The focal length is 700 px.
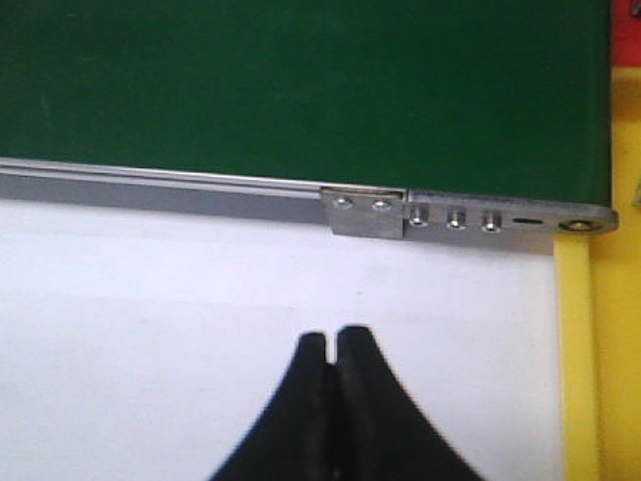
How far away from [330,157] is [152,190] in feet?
0.260

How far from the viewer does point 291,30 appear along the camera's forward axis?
0.288 meters

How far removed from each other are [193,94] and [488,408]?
18.6 centimetres

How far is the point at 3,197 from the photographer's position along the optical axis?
358 millimetres

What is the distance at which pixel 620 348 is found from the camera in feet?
1.036

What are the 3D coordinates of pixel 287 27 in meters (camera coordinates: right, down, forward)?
(-0.014, -0.089, 0.289)

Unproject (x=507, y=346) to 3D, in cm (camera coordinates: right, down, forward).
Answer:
(8.4, 4.7, 32.1)

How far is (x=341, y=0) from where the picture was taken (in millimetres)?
290

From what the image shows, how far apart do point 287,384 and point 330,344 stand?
0.631 feet

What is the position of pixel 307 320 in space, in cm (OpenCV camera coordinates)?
(-0.6, 3.7, 33.3)

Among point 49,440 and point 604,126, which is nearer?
point 604,126

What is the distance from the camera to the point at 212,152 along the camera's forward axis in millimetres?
280

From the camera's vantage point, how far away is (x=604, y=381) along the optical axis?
1.028 feet

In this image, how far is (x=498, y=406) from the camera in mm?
316

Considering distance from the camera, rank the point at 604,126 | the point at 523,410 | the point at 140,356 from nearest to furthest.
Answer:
the point at 604,126 < the point at 523,410 < the point at 140,356

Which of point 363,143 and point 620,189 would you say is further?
point 620,189

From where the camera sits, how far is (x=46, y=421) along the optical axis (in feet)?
1.090

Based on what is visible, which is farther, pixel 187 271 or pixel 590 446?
pixel 187 271

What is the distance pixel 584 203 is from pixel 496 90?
5.5cm

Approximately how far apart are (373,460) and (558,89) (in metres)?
0.230

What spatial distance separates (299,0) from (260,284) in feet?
0.435

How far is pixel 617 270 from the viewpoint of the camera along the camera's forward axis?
323 mm

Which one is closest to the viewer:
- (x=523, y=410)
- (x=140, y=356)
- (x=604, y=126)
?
(x=604, y=126)
